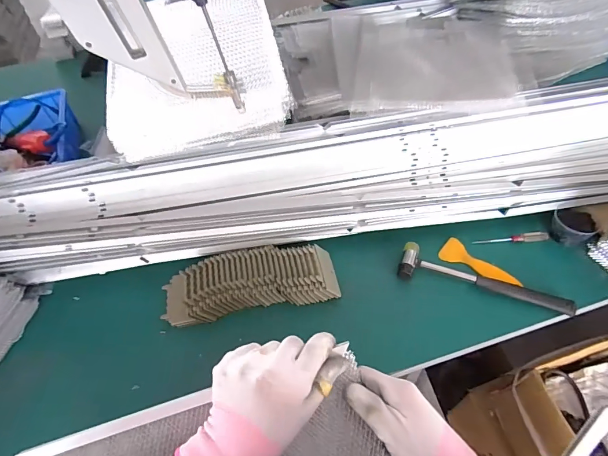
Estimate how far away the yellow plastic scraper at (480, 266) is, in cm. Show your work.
Opposite edges: (438, 252), (522, 284)
Actual size parallel to the image plane ≈ 14.4 cm
Size in the image = sqrt((522 - 438)^2 + (284 - 252)^2) = 90 px
Focal length ≈ 370 px
Depth = focal length * actual size / size in the image = 370 * 14.4 / 90 = 59.2 cm
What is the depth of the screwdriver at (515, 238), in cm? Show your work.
Opposite edges: (472, 243), (549, 235)
Actual size parallel to the image plane ≈ 12.8 cm
Size in the image = sqrt((549 - 472)^2 + (243 - 235)^2) = 77 px
Depth = focal length * actual size / size in the image = 370 * 12.8 / 77 = 61.5 cm
